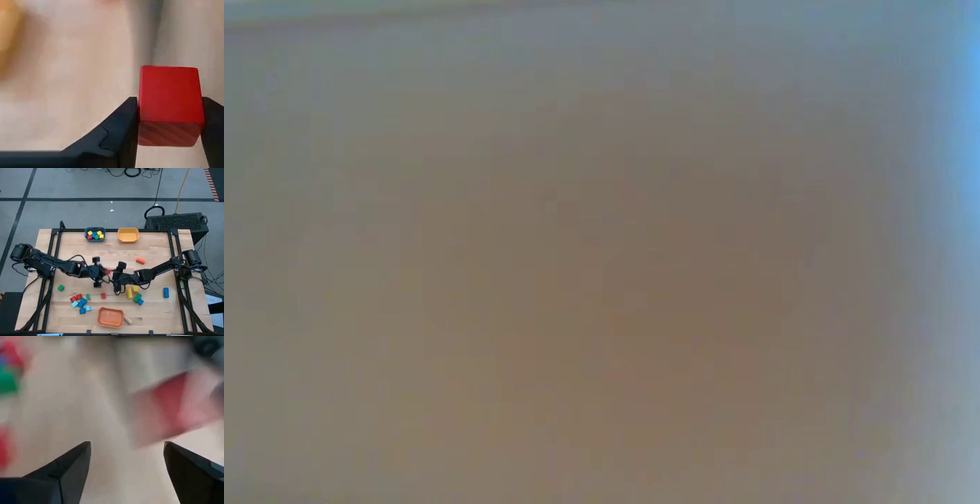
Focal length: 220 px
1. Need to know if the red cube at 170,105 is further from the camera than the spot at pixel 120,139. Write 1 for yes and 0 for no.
1
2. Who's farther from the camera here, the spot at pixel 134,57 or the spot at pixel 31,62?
The spot at pixel 31,62
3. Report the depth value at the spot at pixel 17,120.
12.3 inches
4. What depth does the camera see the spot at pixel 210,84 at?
8.5 inches
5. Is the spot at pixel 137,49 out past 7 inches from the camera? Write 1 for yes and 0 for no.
1
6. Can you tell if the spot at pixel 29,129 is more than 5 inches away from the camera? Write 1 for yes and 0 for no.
1
